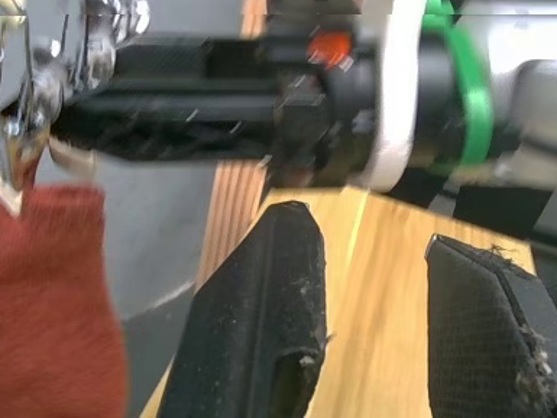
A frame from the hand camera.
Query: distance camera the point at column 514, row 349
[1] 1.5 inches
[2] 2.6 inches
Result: 2
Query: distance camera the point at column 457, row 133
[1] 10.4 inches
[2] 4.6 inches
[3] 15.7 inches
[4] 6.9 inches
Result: 4
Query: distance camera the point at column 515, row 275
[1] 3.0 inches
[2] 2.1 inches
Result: 1
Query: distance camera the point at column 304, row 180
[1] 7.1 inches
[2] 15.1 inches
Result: 1
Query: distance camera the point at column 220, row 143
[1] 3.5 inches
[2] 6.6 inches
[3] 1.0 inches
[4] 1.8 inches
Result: 2
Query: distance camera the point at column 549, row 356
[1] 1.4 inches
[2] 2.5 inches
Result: 2
